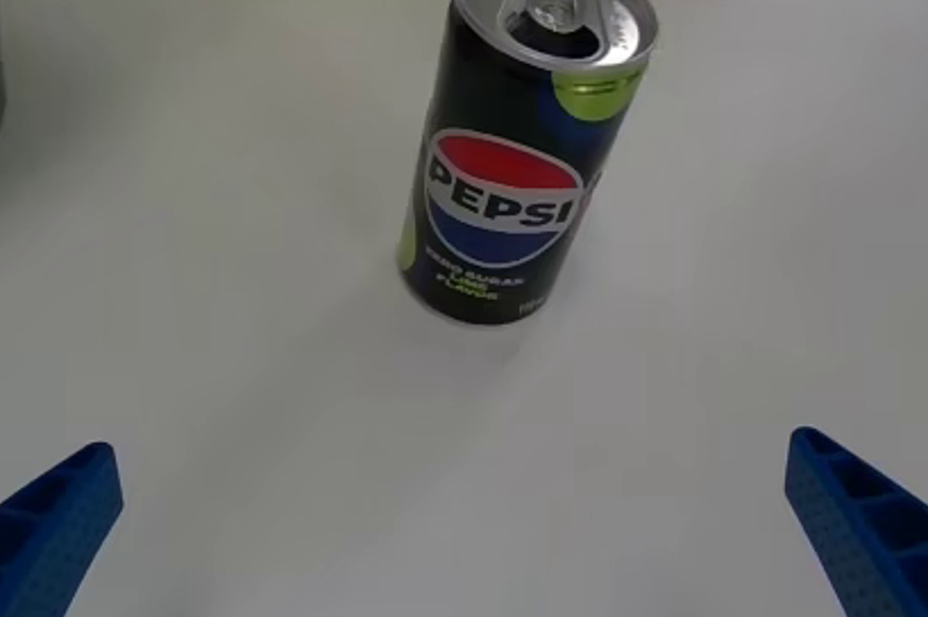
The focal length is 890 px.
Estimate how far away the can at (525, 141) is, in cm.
23.7
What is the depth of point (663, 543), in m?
0.242
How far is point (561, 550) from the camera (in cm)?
23.5
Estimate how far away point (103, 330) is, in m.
0.254
